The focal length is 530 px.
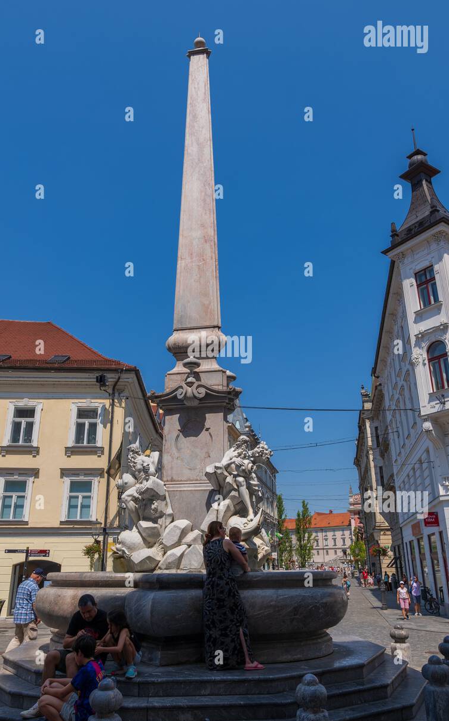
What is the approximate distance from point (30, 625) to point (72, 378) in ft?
58.0

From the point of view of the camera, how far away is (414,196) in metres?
26.5

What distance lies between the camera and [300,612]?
570cm

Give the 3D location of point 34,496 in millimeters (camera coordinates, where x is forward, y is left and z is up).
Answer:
(23985, 8727, -6240)

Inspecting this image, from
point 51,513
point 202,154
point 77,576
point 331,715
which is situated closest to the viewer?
point 331,715

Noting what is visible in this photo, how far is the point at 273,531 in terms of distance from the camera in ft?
172

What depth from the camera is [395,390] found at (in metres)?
29.9

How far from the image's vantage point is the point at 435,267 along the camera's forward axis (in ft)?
72.5

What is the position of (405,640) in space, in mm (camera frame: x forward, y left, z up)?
(8671, -2999, -4659)

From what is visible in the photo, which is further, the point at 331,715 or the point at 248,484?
the point at 248,484

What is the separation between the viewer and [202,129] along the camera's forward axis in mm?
11281

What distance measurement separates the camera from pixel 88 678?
418 centimetres

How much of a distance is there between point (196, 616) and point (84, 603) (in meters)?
1.16

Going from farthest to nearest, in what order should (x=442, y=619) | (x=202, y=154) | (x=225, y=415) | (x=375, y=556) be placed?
(x=375, y=556) > (x=442, y=619) > (x=202, y=154) > (x=225, y=415)

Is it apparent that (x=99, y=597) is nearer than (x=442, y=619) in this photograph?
Yes

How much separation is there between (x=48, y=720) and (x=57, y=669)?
1.15 m

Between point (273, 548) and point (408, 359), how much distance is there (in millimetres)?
32934

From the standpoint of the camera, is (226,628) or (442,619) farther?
(442,619)

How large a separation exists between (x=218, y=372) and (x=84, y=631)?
15.6 feet

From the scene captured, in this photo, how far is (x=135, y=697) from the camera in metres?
4.71

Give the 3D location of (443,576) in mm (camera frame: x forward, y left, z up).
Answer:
(20936, -8735, -8627)

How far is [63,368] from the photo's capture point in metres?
25.8

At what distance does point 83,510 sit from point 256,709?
68.8ft
